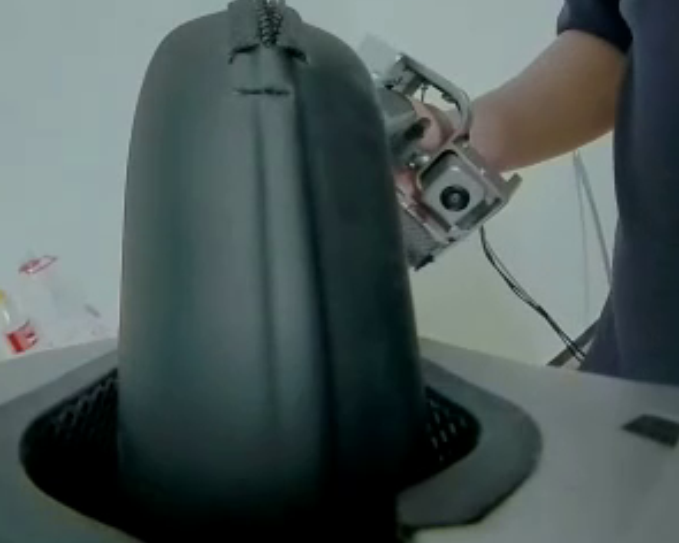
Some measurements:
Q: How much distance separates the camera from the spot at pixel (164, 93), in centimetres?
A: Approximately 6.7 centimetres.
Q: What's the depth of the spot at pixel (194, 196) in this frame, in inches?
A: It's 2.6 inches away.
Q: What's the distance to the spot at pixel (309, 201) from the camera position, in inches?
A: Roughly 2.7 inches.
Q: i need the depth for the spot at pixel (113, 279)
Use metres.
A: The depth is 0.570 metres.
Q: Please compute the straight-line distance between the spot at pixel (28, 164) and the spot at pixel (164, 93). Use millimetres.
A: Close to 620 millimetres.
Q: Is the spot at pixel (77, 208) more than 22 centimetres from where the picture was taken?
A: yes
